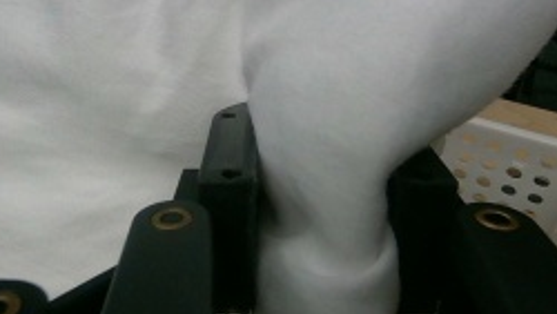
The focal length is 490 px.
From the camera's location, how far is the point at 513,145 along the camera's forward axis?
0.939 ft

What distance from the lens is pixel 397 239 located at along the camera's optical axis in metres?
0.081

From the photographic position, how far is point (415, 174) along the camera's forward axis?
0.080 m

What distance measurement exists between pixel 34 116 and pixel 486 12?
0.108 meters

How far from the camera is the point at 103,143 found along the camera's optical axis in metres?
0.123

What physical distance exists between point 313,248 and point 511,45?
0.146 ft

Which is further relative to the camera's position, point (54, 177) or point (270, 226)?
point (54, 177)

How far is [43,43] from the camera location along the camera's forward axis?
0.123 m

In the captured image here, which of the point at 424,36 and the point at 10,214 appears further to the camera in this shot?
the point at 10,214

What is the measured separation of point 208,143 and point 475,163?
0.853ft

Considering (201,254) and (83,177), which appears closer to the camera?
(201,254)

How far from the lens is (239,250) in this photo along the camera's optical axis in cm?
7.9

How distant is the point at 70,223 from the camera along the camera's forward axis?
0.391ft

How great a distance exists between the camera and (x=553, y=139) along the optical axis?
27.4cm

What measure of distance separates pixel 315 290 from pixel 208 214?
0.073 ft

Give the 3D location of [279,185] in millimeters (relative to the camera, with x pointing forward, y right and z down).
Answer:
(86, 0, 5)

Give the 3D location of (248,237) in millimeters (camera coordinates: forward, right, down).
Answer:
(79, -5, 13)

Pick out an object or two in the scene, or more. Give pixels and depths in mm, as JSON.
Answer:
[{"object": "cloth", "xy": [319, 223], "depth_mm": 81}]
